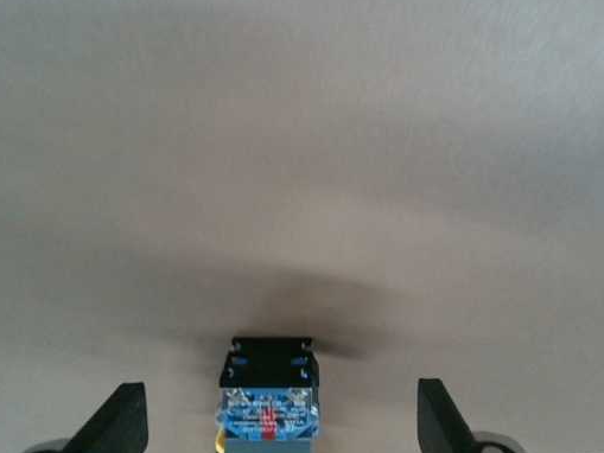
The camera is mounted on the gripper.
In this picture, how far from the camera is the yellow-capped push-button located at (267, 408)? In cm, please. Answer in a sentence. The estimated depth of the yellow-capped push-button located at (267, 408) from the camera is 16.3 cm.
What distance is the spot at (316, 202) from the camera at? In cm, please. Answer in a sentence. The distance between the lens and the spot at (316, 202) is 15.8 cm.
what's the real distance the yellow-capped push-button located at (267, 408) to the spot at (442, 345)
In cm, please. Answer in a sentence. As the crow flies, the yellow-capped push-button located at (267, 408) to the spot at (442, 345) is 7.3 cm.
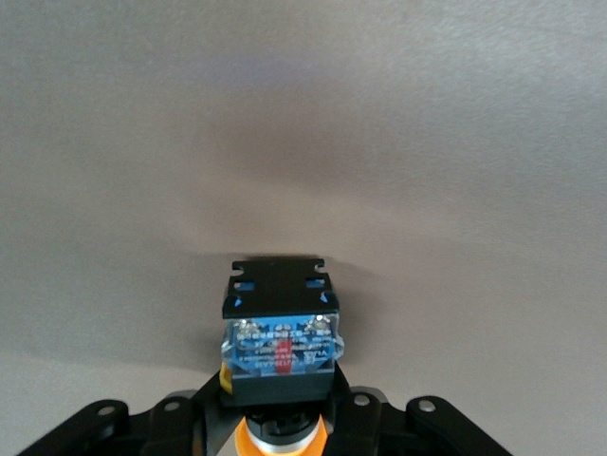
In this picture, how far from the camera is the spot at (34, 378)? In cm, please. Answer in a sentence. The estimated depth of the spot at (34, 378) from the camera is 15.7 cm.
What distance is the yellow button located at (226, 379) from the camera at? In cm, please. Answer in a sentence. The distance between the lens and the yellow button located at (226, 379) is 11.6 cm.
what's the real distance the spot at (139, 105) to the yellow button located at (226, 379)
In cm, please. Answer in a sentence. As the crow flies, the spot at (139, 105) to the yellow button located at (226, 379) is 8.6 cm.
